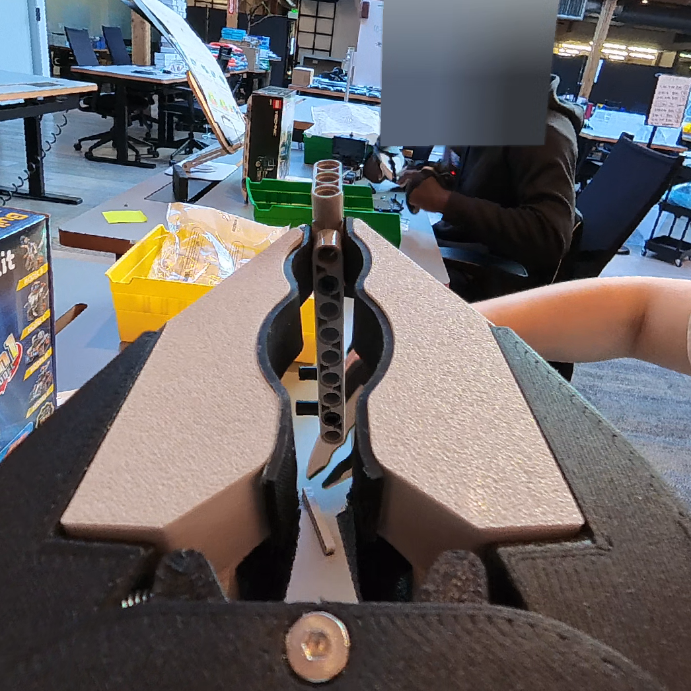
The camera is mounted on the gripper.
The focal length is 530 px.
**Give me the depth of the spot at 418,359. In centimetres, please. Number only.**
9.0

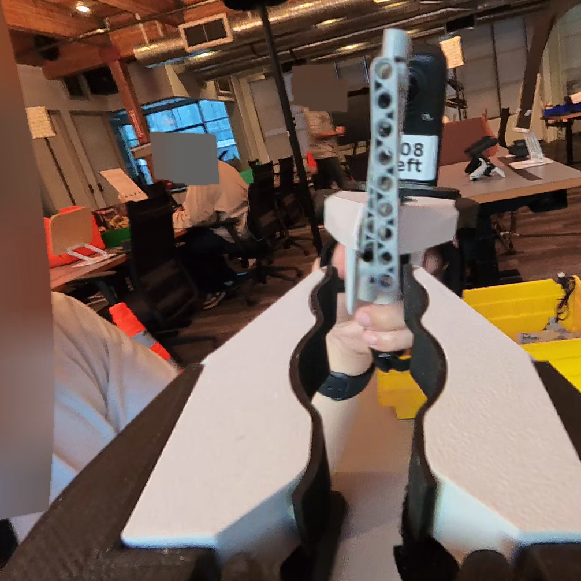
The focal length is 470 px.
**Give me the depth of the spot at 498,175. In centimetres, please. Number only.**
189.6

